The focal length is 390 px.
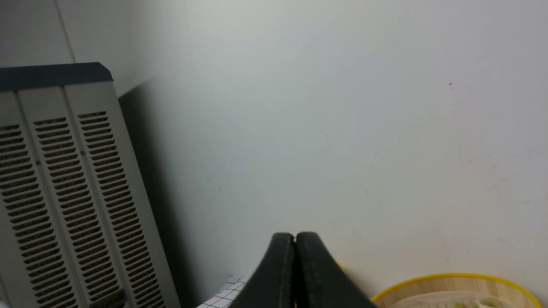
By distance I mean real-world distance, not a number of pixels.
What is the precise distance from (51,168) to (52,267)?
10.42 inches

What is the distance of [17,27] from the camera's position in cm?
181.3

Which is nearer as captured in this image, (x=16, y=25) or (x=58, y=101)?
(x=58, y=101)

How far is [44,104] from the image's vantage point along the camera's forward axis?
42.28 inches

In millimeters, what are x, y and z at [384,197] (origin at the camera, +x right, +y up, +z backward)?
(196, -70, -746)

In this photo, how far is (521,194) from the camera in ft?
1.916

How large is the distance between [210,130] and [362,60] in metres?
0.504

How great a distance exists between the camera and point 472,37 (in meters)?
0.570

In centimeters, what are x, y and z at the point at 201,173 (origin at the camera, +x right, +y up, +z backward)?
(-23.8, -3.7, -114.3)

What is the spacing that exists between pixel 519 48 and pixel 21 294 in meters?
1.186

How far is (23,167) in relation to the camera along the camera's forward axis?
1.018m

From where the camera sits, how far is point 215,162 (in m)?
1.081

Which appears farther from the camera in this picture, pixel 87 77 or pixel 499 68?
pixel 87 77

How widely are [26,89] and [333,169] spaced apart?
2.801ft

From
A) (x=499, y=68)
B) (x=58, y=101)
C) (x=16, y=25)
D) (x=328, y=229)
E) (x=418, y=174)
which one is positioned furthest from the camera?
(x=16, y=25)

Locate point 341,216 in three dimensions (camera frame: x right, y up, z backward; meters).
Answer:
(0.126, -0.118, -0.832)

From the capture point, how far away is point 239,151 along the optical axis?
998mm

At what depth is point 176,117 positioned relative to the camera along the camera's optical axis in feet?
3.758

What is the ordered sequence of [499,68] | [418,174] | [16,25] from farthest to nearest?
1. [16,25]
2. [418,174]
3. [499,68]

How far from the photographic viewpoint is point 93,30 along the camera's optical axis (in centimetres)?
133.3

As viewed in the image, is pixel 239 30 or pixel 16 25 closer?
pixel 239 30

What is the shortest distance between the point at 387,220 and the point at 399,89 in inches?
10.06

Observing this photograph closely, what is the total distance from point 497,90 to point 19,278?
3.716 feet
